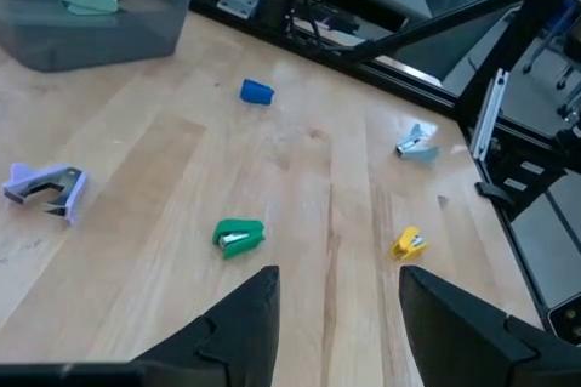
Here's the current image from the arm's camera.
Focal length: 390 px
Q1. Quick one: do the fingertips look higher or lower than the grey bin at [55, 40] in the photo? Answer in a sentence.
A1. In the photo, the fingertips appear lower than the grey bin at [55, 40].

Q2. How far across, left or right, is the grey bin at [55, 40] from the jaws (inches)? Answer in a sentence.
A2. The lateral move that lines the hand up with the grey bin is 9.3 inches to the left.

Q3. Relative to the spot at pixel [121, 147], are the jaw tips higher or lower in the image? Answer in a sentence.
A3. The jaw tips are lower in the image.

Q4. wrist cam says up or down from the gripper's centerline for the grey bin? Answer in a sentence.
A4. In this camera frame, the fingers aim at the grey bin once they move up.

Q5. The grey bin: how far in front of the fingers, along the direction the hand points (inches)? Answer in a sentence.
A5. Along where the gripper points, the separation between its tips and the grey bin is 11.4 inches.

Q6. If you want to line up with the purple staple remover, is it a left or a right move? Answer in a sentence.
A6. In this image, the purple staple remover sits on the gripper's left.

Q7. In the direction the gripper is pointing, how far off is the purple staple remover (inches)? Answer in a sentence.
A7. Depth-wise, along the approach, the purple staple remover lies in front of the fingers by 6.8 inches.

